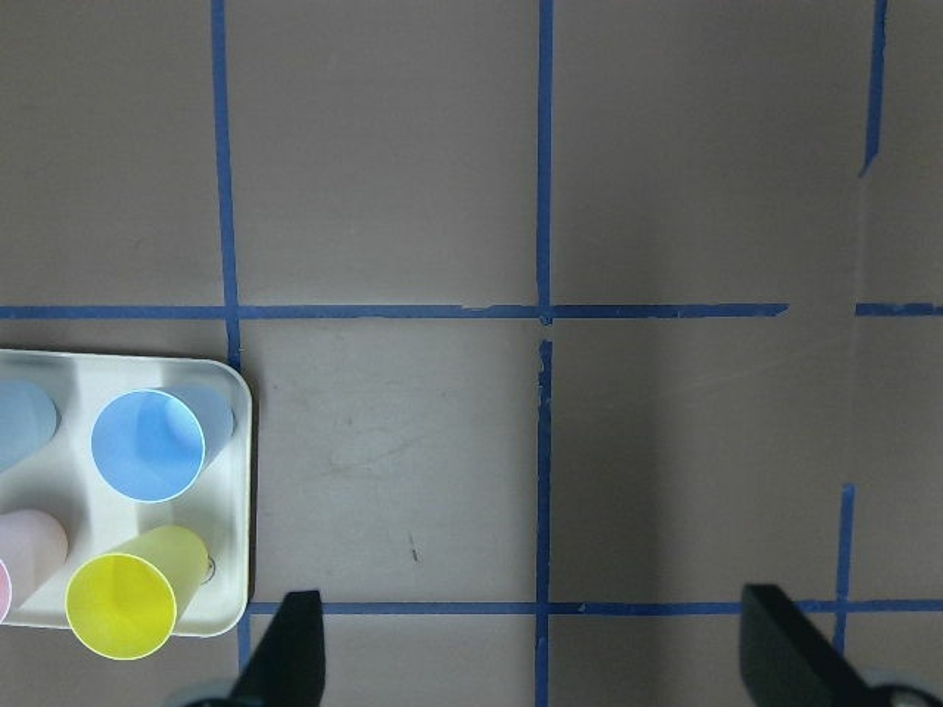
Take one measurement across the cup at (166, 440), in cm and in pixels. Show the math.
Real size ≈ 7.6 cm
Opposite edges: (117, 400), (200, 469)
Size in the image = √((200 − 117)² + (469 − 400)²) = 108 px
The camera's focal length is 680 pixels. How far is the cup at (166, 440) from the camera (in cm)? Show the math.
Distance = focal length × real size / size in the image = 680 × 7.6 / 108 = 47.9 cm
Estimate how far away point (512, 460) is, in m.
0.54
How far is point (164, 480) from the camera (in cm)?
47.7
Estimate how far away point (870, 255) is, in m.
0.52
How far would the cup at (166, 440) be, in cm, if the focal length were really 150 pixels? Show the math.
Distance = focal length × real size / size in the image = 150 × 7.6 / 108 = 10.6 cm
